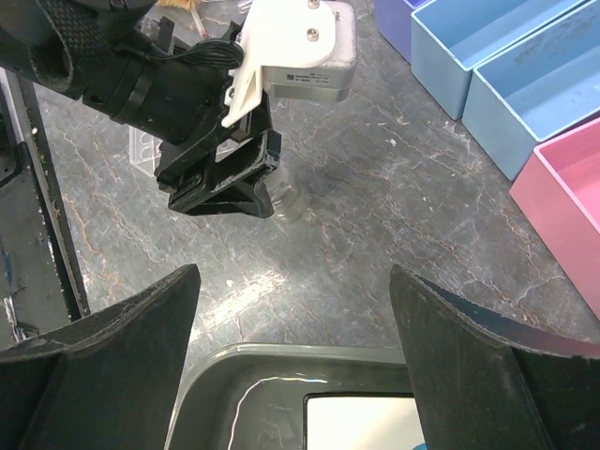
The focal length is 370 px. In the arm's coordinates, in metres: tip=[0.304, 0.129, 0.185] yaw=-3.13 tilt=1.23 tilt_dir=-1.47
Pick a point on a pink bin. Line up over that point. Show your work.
Pink bin: pixel (555, 189)
Spot straight below the gripper: (345, 320)
Gap right in the image: about 0.147 m
Gap up in the image: about 0.070 m
Image right, in the arm's axes = (cos(yaw), sin(yaw)) = (cos(-3.13), sin(-3.13)) = (-1.000, -0.012)
Image up, in the arm's axes = (-sin(yaw), cos(yaw)) = (0.012, -1.000)
Move = gap right * image right + gap up * image up = 0.147 * (-1.000, -0.012) + 0.070 * (0.012, -1.000) = (-0.146, -0.072) m
Target = tip + move = (0.304, 0.129) + (-0.146, -0.072) = (0.158, 0.057) m
Length of the move = sqrt((-0.146)^2 + (-0.072)^2) = 0.163 m
Already lined up (within 0.02 m)? 0.163 >= 0.02, so no
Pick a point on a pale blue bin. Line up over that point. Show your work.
Pale blue bin: pixel (536, 89)
Spot straight below the gripper: (345, 320)
Gap right in the image: about 0.178 m
Gap up in the image: about 0.190 m
Image right, in the arm's axes = (cos(yaw), sin(yaw)) = (cos(-3.13), sin(-3.13)) = (-1.000, -0.012)
Image up, in the arm's axes = (-sin(yaw), cos(yaw)) = (0.012, -1.000)
Move = gap right * image right + gap up * image up = 0.178 * (-1.000, -0.012) + 0.190 * (0.012, -1.000) = (-0.176, -0.192) m
Target = tip + move = (0.304, 0.129) + (-0.176, -0.192) = (0.128, -0.063) m
Length of the move = sqrt((-0.176)^2 + (-0.192)^2) = 0.260 m
Already lined up (within 0.02 m)? 0.260 >= 0.02, so no
